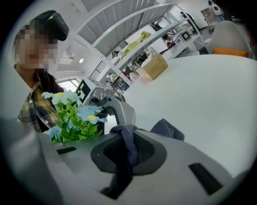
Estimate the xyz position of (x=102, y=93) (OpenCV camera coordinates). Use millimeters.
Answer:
(-74, -19, 153)

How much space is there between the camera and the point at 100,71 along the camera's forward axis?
6463mm

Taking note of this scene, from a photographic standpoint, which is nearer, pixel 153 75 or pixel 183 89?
pixel 183 89

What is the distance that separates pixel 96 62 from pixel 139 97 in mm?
8067

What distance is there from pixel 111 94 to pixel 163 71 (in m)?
0.275

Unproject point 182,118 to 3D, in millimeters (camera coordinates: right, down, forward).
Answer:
(102, 34, 95)

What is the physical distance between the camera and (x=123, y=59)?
25.05 inches

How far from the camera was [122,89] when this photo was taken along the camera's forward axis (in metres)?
3.466

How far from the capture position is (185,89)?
12.5 centimetres

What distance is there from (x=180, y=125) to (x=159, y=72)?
0.875ft

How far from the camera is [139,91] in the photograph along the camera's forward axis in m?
0.345

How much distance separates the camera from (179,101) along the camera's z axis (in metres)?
0.122

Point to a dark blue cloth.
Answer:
(130, 140)

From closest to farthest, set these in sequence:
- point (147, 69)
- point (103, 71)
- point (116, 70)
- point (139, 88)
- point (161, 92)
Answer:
point (161, 92)
point (147, 69)
point (139, 88)
point (116, 70)
point (103, 71)

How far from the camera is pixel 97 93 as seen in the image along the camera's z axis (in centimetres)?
14.6

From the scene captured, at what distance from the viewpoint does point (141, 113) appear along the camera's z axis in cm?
20.4

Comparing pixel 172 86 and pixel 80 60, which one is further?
pixel 80 60

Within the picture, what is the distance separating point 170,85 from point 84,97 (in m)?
0.272
